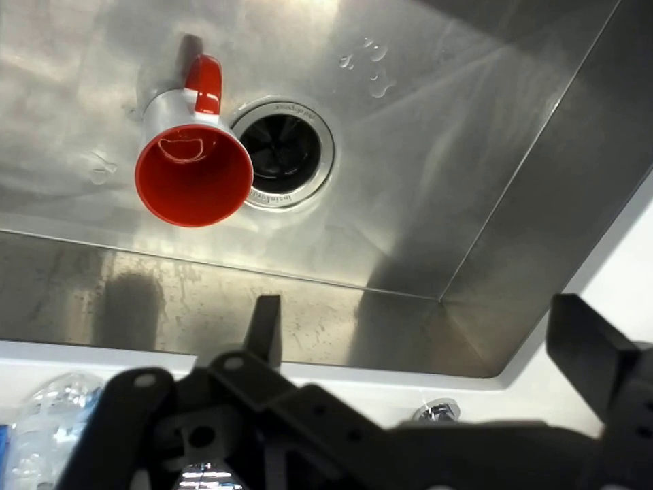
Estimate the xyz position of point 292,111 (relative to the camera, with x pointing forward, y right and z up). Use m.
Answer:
(0.500, -0.034, 0.134)

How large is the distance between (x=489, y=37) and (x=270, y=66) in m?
0.225

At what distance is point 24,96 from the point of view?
0.425 metres

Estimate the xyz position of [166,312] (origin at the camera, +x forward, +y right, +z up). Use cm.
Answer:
(48.2, -15.5, -6.6)

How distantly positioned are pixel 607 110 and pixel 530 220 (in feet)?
0.454

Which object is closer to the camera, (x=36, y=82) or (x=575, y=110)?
(x=36, y=82)

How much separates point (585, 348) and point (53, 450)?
13.85 inches

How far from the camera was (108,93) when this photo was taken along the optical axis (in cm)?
44.2

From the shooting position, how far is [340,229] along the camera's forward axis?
1.957 ft

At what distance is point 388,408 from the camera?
0.532 m

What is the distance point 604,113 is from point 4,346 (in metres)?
0.592

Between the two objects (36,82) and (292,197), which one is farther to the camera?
(292,197)

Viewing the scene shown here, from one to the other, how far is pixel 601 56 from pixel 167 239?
0.507 m

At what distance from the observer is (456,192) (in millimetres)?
609

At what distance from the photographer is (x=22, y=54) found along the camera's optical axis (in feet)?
1.335

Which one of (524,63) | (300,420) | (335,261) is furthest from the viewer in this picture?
(335,261)

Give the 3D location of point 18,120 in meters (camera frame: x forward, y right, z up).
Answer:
(0.435, -0.268, 0.108)

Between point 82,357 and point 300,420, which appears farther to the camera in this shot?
point 82,357

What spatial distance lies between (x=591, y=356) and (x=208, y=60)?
353mm

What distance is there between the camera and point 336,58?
1.573 ft

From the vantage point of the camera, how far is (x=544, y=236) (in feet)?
1.840

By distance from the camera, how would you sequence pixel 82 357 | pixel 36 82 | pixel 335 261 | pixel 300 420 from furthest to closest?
pixel 335 261 > pixel 36 82 > pixel 82 357 > pixel 300 420

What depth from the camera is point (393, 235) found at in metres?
0.623
